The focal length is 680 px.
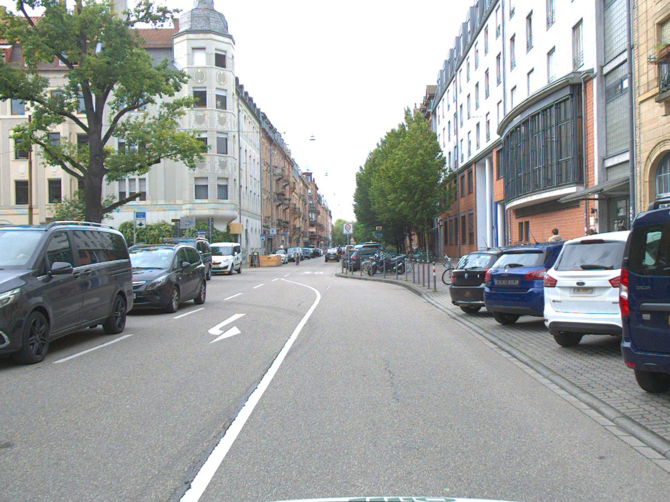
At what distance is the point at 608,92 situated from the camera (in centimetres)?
2454

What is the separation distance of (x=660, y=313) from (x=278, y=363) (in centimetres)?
482

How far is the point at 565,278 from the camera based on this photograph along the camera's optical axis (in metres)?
9.07

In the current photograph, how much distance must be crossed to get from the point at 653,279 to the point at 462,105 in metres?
50.6

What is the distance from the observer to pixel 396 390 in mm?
7233

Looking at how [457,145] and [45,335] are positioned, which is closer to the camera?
[45,335]

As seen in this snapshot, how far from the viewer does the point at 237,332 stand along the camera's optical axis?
480 inches

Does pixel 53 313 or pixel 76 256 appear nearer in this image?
pixel 53 313

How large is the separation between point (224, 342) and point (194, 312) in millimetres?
5592

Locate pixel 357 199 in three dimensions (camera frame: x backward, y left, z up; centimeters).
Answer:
(-7636, -254, 551)

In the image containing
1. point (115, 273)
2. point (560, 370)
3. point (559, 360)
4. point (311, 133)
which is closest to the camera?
point (560, 370)

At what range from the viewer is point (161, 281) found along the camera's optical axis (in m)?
16.3

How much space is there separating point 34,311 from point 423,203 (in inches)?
1759

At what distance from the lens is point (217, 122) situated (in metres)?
57.1

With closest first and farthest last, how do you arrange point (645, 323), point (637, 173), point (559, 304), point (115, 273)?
point (645, 323)
point (559, 304)
point (115, 273)
point (637, 173)

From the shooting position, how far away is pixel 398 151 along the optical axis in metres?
52.7

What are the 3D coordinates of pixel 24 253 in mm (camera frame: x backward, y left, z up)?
(-10589, 4759, -31)

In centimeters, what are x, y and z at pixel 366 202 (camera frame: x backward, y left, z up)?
(-7584, -349, 523)

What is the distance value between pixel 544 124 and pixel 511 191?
236 inches

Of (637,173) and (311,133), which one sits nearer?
(637,173)

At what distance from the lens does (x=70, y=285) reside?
1028 centimetres

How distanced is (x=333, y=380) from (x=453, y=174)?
174ft

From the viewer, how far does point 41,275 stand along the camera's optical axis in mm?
9669
